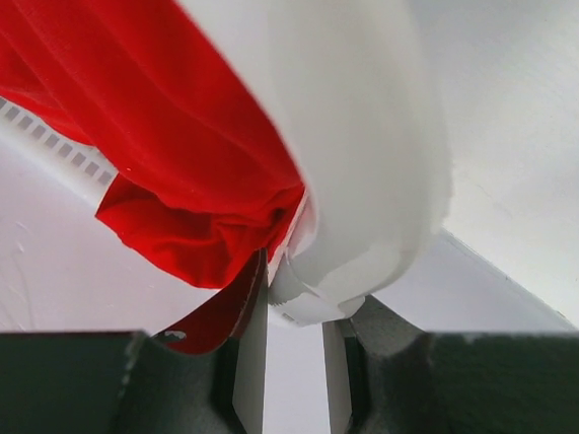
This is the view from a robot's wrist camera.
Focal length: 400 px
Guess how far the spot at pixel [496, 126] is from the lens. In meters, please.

Close to 0.162 m.

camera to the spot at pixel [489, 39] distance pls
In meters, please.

Roughly 0.135 m from the viewpoint.

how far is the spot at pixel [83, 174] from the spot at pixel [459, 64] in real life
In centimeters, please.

Best guess: 22.1 cm.

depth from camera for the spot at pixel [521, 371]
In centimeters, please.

About 3.1 cm from the camera.

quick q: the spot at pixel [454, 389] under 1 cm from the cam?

No

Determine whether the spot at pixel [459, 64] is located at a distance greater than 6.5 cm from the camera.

Yes

